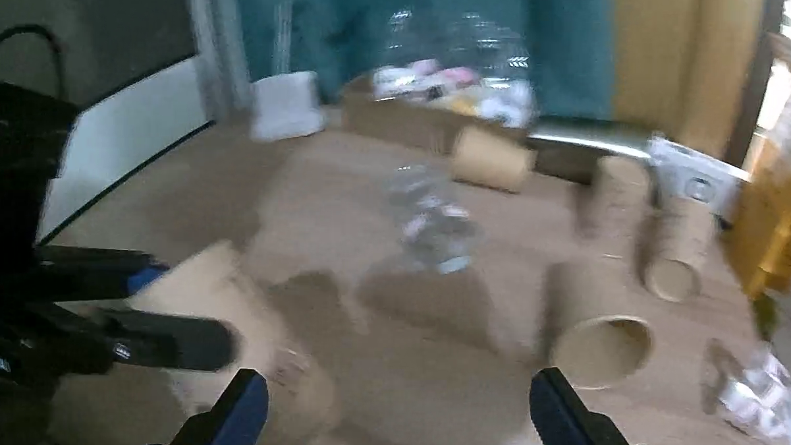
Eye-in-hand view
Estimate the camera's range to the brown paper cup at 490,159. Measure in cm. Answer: 41.8
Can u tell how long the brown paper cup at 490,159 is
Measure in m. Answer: 0.086
